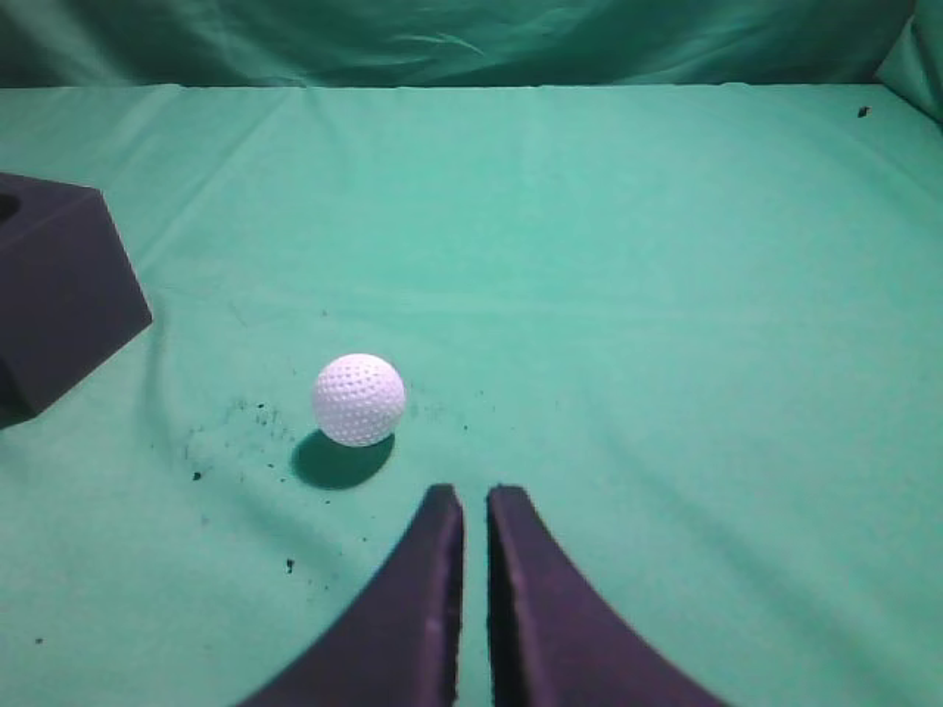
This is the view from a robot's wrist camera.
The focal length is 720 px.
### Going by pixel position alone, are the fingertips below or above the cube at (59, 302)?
Below

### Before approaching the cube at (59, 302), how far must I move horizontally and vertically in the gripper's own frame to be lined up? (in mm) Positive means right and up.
[-186, -57]

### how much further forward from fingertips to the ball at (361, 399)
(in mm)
153

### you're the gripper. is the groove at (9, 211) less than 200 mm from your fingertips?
No

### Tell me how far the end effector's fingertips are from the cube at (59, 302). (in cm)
29.3

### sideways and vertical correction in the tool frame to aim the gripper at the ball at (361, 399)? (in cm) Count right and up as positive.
[-4.0, -7.3]

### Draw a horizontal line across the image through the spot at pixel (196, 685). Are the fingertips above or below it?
Above

